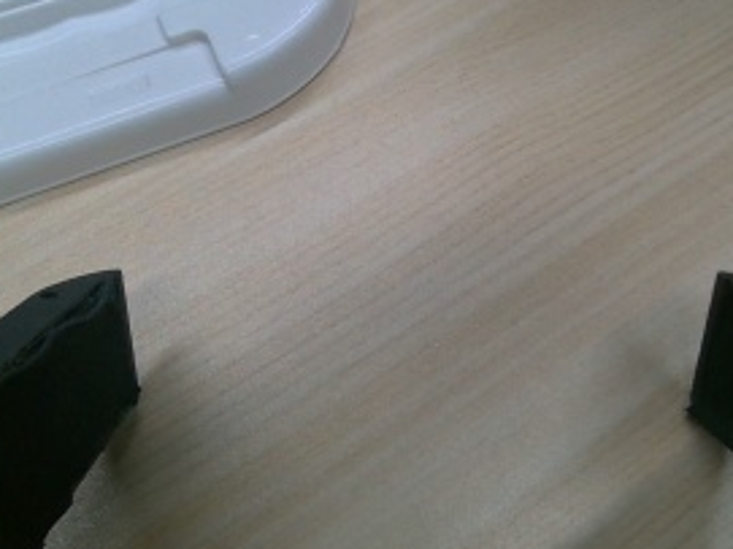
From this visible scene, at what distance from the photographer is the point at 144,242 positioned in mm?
109

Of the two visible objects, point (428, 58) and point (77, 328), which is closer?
point (77, 328)

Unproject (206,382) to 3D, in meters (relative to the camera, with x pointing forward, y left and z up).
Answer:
(0.098, 0.027, -0.018)

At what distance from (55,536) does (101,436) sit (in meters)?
0.024

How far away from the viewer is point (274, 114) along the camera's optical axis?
12.2cm

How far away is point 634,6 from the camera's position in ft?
0.448

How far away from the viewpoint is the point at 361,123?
12.1cm

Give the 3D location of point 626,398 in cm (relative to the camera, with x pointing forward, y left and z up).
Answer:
(9.7, -4.3, -2.0)

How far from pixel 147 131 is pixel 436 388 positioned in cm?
7.3

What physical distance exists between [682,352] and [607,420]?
1.9 centimetres

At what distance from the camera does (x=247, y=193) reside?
11.4 cm

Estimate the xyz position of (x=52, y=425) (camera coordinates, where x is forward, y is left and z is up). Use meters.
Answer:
(0.067, 0.036, -0.017)

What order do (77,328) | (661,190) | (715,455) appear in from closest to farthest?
(77,328) < (715,455) < (661,190)

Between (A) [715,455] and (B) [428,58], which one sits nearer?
(A) [715,455]

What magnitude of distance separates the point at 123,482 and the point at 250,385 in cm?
2.4

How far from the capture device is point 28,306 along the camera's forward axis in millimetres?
73

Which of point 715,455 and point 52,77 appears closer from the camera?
point 715,455

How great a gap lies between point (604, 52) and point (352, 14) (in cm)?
5.8

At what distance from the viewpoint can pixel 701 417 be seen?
91 mm

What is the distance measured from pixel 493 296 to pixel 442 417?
0.078 feet

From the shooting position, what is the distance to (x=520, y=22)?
0.134 metres

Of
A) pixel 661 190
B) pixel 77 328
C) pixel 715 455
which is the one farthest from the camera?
pixel 661 190

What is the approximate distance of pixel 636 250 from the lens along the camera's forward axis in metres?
0.109
